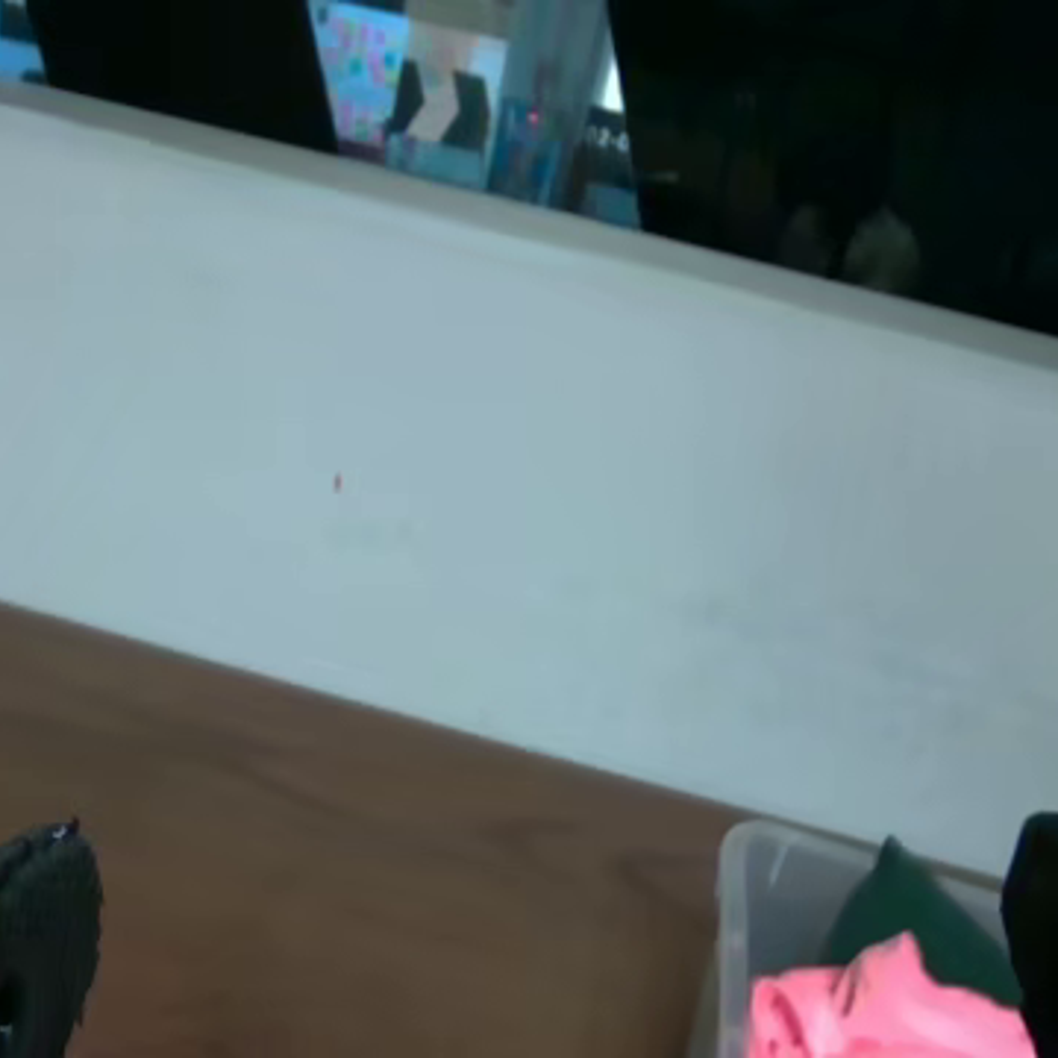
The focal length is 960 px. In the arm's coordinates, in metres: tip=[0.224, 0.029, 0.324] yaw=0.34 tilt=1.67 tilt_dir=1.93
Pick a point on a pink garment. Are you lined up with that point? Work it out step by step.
Pink garment: pixel (868, 1009)
Where the gripper would land, going straight down: below the image
Offset right in the image ≈ 0.178 m
Offset up in the image ≈ 0.189 m
Image right, in the arm's axes = (cos(yaw), sin(yaw)) = (cos(0.34), sin(0.34)) = (0.943, 0.333)
Image up, in the arm's axes = (-sin(yaw), cos(yaw)) = (-0.333, 0.943)
Move = offset right · image right + offset up · image up = 0.178 · (0.943, 0.333) + 0.189 · (-0.333, 0.943) = (0.105, 0.238) m
Goal = tip + move = (0.224, 0.029) + (0.105, 0.238) = (0.329, 0.267) m
Distance to move = √(0.105² + 0.238²) = 0.260 m
Lined up (within 0.02 m)? 0.260 ≥ 0.02, so no
